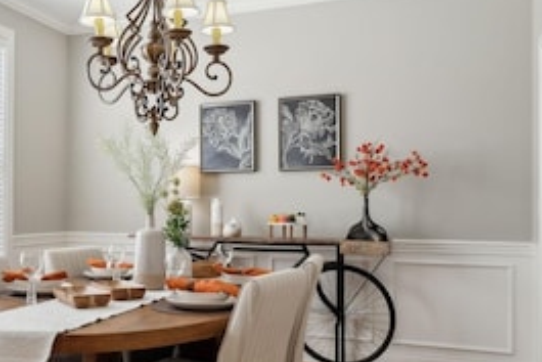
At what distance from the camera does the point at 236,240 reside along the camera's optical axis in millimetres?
4270

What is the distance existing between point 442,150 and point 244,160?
1.35 metres

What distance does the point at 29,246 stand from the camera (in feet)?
15.5

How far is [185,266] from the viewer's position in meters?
2.88

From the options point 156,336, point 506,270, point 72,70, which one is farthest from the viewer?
point 72,70

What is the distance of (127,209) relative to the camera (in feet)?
16.9

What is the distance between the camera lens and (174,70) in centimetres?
289

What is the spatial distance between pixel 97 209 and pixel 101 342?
3478mm

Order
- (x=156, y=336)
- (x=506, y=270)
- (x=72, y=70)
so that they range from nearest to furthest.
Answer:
1. (x=156, y=336)
2. (x=506, y=270)
3. (x=72, y=70)

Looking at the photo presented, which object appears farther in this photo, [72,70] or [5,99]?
[72,70]

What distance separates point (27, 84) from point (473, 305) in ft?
11.8

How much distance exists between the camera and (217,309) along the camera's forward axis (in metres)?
2.23

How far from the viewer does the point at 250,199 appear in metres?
4.83

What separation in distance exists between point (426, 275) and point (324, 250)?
0.68m

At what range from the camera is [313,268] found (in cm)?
265

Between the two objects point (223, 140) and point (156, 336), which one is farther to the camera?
point (223, 140)

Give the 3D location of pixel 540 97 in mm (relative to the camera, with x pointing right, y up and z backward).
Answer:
(1516, 477, -4120)

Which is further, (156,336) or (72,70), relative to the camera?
(72,70)

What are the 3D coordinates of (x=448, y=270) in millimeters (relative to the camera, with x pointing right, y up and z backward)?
(1135, -607, -4520)

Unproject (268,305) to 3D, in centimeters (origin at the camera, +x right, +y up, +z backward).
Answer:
(-2, -41, -209)

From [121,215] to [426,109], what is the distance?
2440 millimetres

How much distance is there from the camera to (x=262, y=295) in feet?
6.67

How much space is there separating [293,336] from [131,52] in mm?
1448
